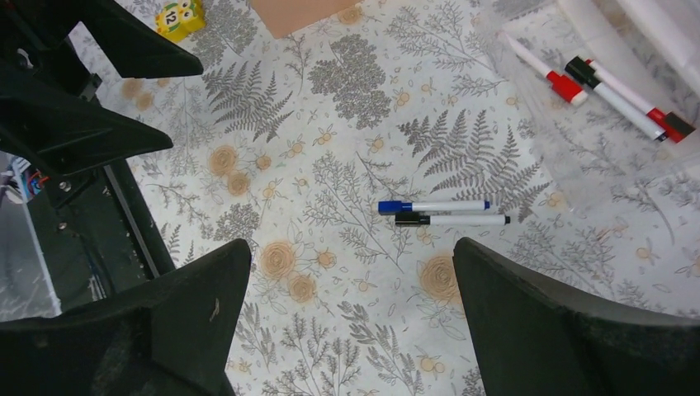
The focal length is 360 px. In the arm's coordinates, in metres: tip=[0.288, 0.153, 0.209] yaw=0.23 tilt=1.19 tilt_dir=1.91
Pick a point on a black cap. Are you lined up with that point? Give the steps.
Black cap: pixel (579, 69)
Where the gripper would land if lowered vertically: (411, 283)
Gap right in the image ≈ 0.169 m
Gap up in the image ≈ 0.185 m
Image right, in the arm's axes = (cos(yaw), sin(yaw)) = (cos(0.23), sin(0.23)) = (0.974, 0.228)
Image up, in the arm's axes = (-sin(yaw), cos(yaw)) = (-0.228, 0.974)
Move = gap right × image right + gap up × image up = 0.169 × (0.974, 0.228) + 0.185 × (-0.228, 0.974) = (0.122, 0.219) m
New position = tip + move = (0.288, 0.153) + (0.122, 0.219) = (0.410, 0.372) m
Length of the move = √(0.122² + 0.219²) = 0.251 m
Lined up (within 0.02 m)? 0.251 ≥ 0.02, so no
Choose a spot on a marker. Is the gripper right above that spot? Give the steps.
Marker: pixel (390, 206)
Where the gripper would land if lowered vertically: (411, 283)
Gap right in the image ≈ -0.015 m
Gap up in the image ≈ 0.072 m
Image right, in the arm's axes = (cos(yaw), sin(yaw)) = (cos(0.23), sin(0.23)) = (0.974, 0.228)
Image up, in the arm's axes = (-sin(yaw), cos(yaw)) = (-0.228, 0.974)
Move = gap right × image right + gap up × image up = -0.015 × (0.974, 0.228) + 0.072 × (-0.228, 0.974) = (-0.031, 0.067) m
New position = tip + move = (0.288, 0.153) + (-0.031, 0.067) = (0.257, 0.220) m
Length of the move = √((-0.031)² + 0.067²) = 0.074 m
Lined up (within 0.02 m)? 0.074 ≥ 0.02, so no
